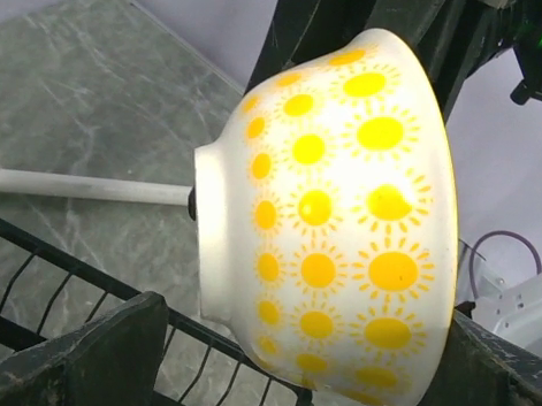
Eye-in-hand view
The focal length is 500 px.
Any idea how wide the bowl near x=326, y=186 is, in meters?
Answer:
About 0.065 m, judging by the image.
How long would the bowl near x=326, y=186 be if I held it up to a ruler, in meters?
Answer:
Probably 0.092 m.
